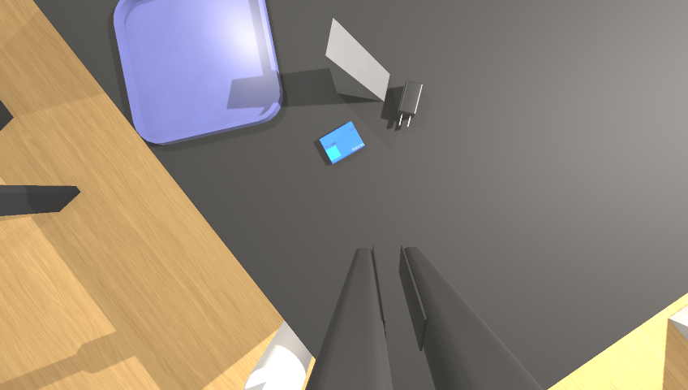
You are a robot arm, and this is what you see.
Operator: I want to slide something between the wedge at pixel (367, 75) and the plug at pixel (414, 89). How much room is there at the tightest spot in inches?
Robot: Around 1.0 in
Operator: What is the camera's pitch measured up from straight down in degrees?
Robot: Around 5 degrees
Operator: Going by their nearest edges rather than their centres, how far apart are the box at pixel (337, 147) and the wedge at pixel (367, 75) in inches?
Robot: Around 1.6 in
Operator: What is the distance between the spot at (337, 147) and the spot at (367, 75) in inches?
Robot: Around 4.4 in
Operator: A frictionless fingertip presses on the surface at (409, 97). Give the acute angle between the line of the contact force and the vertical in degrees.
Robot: Around 0 degrees
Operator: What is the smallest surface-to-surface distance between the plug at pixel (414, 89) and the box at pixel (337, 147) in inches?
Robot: Around 2.4 in
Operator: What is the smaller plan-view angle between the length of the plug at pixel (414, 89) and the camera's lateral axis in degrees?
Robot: Around 76 degrees
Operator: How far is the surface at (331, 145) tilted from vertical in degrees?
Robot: Around 90 degrees
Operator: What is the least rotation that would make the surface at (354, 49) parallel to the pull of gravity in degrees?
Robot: Around 33 degrees
